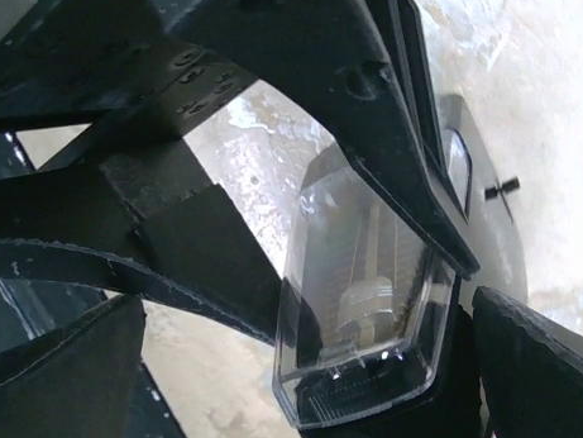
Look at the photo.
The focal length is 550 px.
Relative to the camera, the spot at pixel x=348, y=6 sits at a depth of 8.2cm.
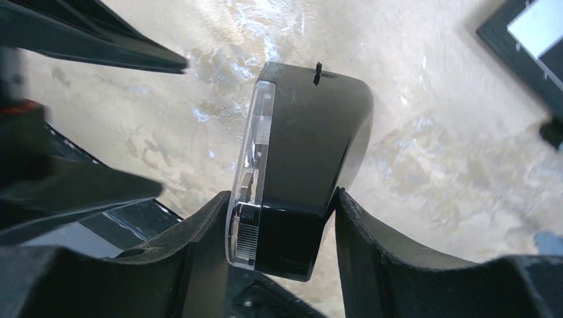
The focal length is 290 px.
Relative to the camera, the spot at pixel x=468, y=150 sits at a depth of 28.7cm.
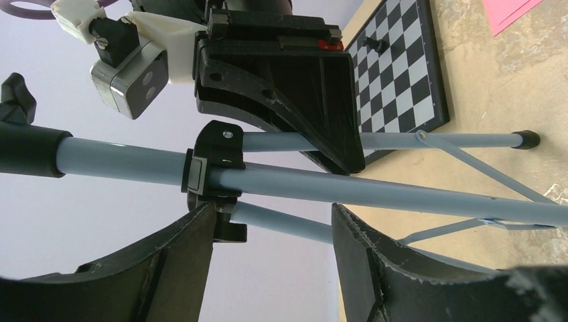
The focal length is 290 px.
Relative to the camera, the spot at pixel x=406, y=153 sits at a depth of 46.7cm.
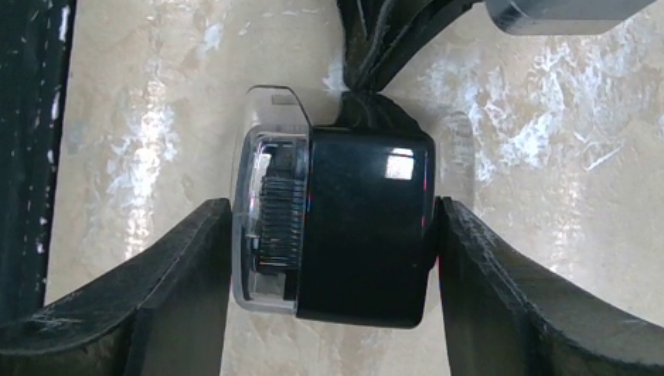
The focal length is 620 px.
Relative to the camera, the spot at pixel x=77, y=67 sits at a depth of 31.5cm.
